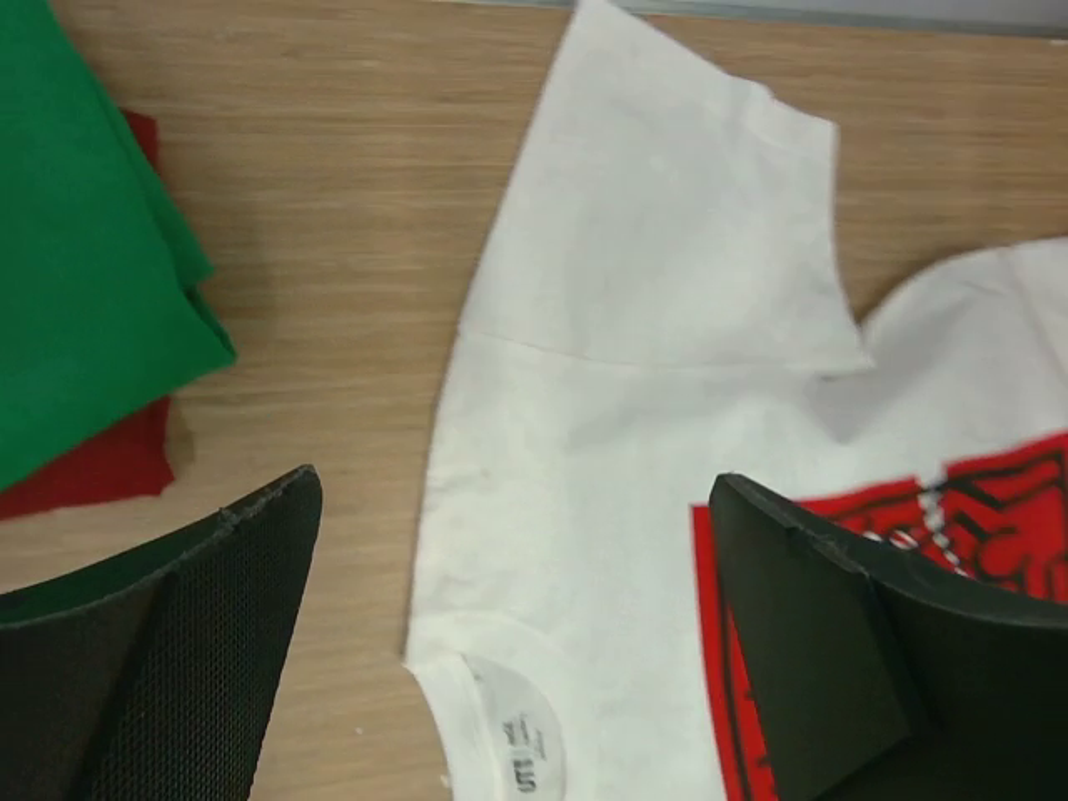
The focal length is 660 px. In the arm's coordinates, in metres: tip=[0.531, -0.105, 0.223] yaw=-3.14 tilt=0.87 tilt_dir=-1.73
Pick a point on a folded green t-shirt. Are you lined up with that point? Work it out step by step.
Folded green t-shirt: pixel (84, 252)
Where the gripper would land if it went straight down: (449, 428)
Error right in the image: about -0.154 m
Error up in the image: about 0.077 m
Image right, in the arm's axes = (cos(yaw), sin(yaw)) = (cos(-3.14), sin(-3.14)) = (-1.000, -0.002)
Image up, in the arm's axes = (-sin(yaw), cos(yaw)) = (0.002, -1.000)
Move = error right * image right + error up * image up = -0.154 * (-1.000, -0.002) + 0.077 * (0.002, -1.000) = (0.154, -0.077) m
New position = tip + move = (0.531, -0.105) + (0.154, -0.077) = (0.685, -0.182) m
Distance to move = sqrt(0.154^2 + (-0.077)^2) = 0.172 m
Lined up (within 0.02 m)? 0.172 >= 0.02, so no
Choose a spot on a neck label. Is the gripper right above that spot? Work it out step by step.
Neck label: pixel (521, 745)
Where the gripper would land if it went straight down: (449, 428)
Error right in the image: about 0.041 m
Error up in the image: about -0.184 m
Image right, in the arm's axes = (cos(yaw), sin(yaw)) = (cos(-3.14), sin(-3.14)) = (-1.000, -0.002)
Image up, in the arm's axes = (-sin(yaw), cos(yaw)) = (0.002, -1.000)
Move = error right * image right + error up * image up = 0.041 * (-1.000, -0.002) + (-0.184) * (0.002, -1.000) = (-0.041, 0.184) m
New position = tip + move = (0.531, -0.105) + (-0.041, 0.184) = (0.490, 0.079) m
Distance to move = sqrt((-0.041)^2 + 0.184^2) = 0.189 m
Lined up (within 0.02 m)? 0.189 >= 0.02, so no
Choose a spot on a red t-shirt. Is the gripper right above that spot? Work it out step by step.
Red t-shirt: pixel (99, 478)
Where the gripper would land if it went straight down: (449, 428)
Error right in the image: about -0.165 m
Error up in the image: about -0.020 m
Image right, in the arm's axes = (cos(yaw), sin(yaw)) = (cos(-3.14), sin(-3.14)) = (-1.000, -0.002)
Image up, in the arm's axes = (-sin(yaw), cos(yaw)) = (0.002, -1.000)
Move = error right * image right + error up * image up = -0.165 * (-1.000, -0.002) + (-0.020) * (0.002, -1.000) = (0.165, 0.020) m
New position = tip + move = (0.531, -0.105) + (0.165, 0.020) = (0.696, -0.085) m
Distance to move = sqrt(0.165^2 + 0.020^2) = 0.166 m
Lined up (within 0.02 m)? 0.166 >= 0.02, so no
